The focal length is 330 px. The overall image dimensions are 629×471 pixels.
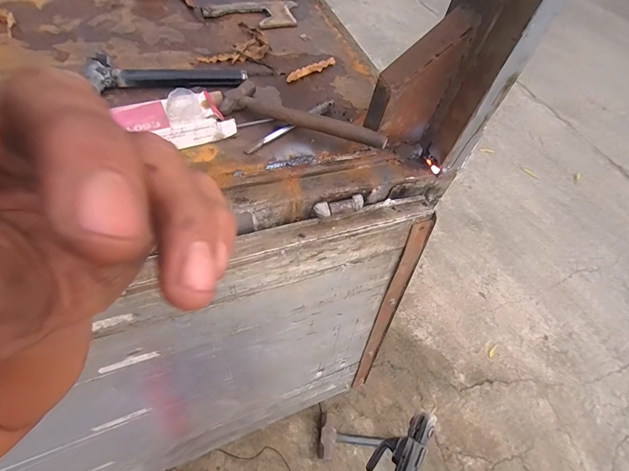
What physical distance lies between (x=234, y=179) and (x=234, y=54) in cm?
31.9

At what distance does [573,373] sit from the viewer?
1.531 metres

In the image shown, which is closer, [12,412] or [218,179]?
[12,412]

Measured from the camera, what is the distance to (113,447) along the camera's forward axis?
2.350ft

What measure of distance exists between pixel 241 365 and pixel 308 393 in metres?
0.372

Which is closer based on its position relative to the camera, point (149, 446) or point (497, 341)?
point (149, 446)

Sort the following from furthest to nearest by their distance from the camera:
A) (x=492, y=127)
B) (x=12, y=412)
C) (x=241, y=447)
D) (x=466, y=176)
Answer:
1. (x=492, y=127)
2. (x=466, y=176)
3. (x=241, y=447)
4. (x=12, y=412)

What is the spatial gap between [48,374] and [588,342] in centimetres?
210.2

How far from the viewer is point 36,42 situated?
613 mm

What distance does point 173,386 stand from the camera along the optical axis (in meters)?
0.652

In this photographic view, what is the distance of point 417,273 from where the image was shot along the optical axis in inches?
67.73

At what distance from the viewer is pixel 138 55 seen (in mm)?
623

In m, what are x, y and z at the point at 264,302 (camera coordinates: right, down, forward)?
(-0.089, 0.119, 0.585)

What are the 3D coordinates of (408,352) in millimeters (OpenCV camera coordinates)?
(430, 541, 1514)

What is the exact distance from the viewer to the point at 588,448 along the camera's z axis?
1.363 m

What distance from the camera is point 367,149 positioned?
1.834ft

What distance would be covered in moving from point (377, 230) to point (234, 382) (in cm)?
48.4

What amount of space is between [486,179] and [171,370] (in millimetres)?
2109

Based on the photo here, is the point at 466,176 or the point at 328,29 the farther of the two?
the point at 466,176

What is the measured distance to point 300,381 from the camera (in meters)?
0.903

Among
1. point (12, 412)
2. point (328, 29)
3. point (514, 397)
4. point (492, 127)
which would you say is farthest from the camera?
point (492, 127)

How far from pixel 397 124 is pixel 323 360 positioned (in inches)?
24.47

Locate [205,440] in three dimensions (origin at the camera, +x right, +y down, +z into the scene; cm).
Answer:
(-30.4, 57.1, 91.6)
